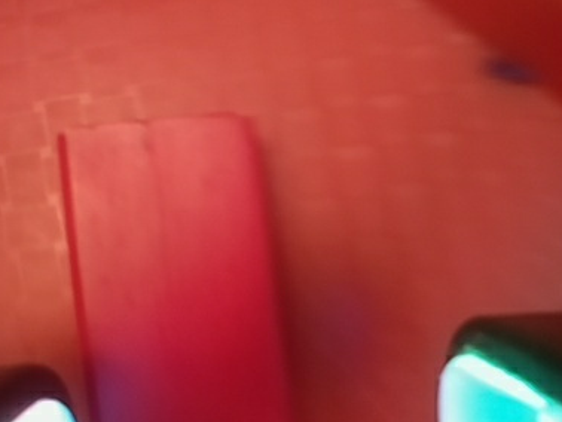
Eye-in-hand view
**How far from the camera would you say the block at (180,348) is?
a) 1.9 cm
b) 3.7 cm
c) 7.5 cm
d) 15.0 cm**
c) 7.5 cm

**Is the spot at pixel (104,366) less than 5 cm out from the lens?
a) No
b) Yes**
a) No

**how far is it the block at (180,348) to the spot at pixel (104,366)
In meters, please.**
0.012 m

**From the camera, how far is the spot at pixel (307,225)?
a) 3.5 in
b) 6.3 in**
a) 3.5 in

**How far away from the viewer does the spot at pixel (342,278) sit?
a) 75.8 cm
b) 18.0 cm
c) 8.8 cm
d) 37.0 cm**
c) 8.8 cm

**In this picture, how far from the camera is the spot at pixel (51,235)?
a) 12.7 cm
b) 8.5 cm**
b) 8.5 cm

